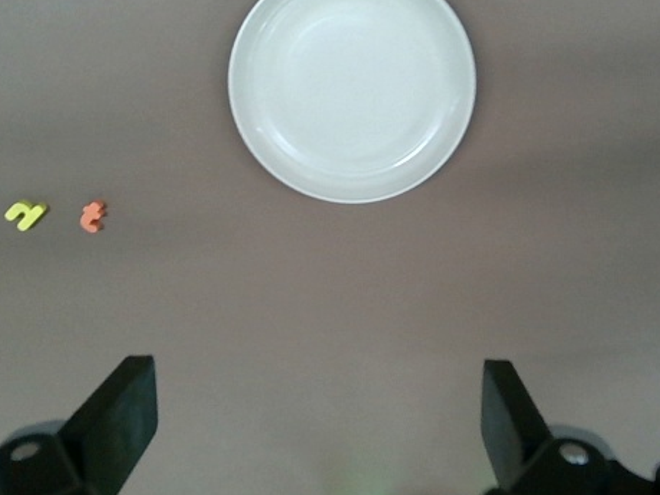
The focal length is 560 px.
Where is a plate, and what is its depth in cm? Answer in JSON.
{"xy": [352, 66], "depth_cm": 46.1}
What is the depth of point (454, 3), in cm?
44.4
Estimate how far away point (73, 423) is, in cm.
11.5
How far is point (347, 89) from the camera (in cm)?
46.7
